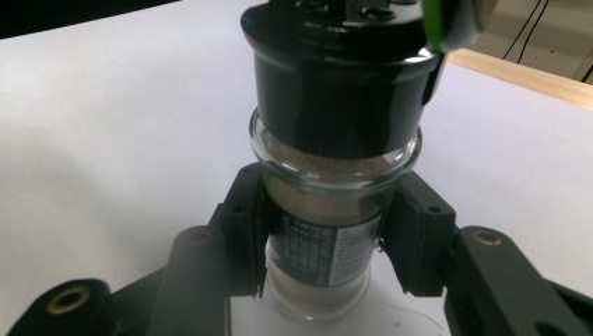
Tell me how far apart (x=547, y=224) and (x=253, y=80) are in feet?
0.700

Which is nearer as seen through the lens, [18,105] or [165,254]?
[165,254]

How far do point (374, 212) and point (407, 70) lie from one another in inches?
1.33

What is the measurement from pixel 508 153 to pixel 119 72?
0.996 feet

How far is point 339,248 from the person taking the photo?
0.234ft

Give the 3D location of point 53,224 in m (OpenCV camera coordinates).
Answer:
(-0.117, 0.027, 0.146)

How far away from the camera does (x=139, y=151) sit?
18.5cm

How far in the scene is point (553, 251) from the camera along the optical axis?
0.135m

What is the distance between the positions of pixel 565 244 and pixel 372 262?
0.090 meters

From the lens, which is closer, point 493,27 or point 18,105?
point 18,105

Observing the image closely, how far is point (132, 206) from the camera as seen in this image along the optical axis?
0.155m

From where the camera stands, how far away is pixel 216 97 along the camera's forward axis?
9.15 inches

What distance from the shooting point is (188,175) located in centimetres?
17.1

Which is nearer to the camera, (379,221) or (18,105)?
(379,221)

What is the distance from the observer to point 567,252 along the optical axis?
13.4 centimetres

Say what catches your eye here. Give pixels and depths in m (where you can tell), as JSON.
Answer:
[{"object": "dark label", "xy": [329, 255], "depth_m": 0.073}, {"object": "broad black cap", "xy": [343, 90], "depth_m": 0.045}, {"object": "green ring", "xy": [438, 24]}]

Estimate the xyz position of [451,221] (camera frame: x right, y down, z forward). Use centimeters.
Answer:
(3.6, 1.2, 7.0)

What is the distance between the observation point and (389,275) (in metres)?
0.128
